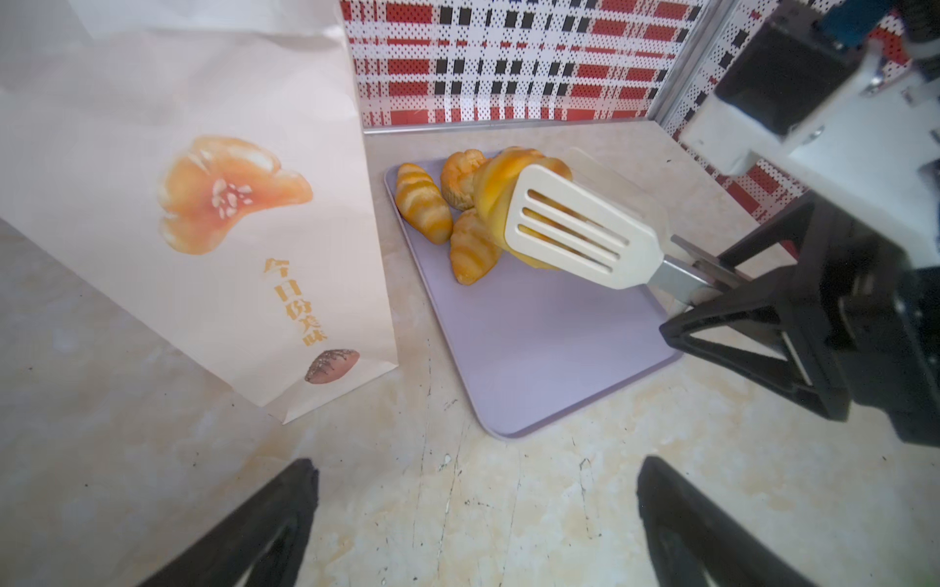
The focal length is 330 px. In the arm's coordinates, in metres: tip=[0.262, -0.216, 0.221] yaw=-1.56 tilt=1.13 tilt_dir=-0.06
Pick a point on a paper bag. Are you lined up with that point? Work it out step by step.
Paper bag: pixel (177, 177)
Where the gripper would land if lowered straight down: (433, 535)
Error right in the image ≈ -0.106 m
Error up in the image ≈ 0.080 m
Image right, in the arm's axes = (cos(yaw), sin(yaw)) = (cos(-1.56), sin(-1.56)) = (0.011, -1.000)
Image up, in the arm's axes = (-sin(yaw), cos(yaw)) = (1.000, 0.011)
Move = error right × image right + error up × image up = -0.106 × (0.011, -1.000) + 0.080 × (1.000, 0.011) = (0.079, 0.107) m
Goal = tip + move = (0.262, -0.216) + (0.079, 0.107) = (0.341, -0.109) m
Distance to move = √(0.079² + 0.107²) = 0.133 m
Lined up (within 0.02 m)? 0.133 ≥ 0.02, so no
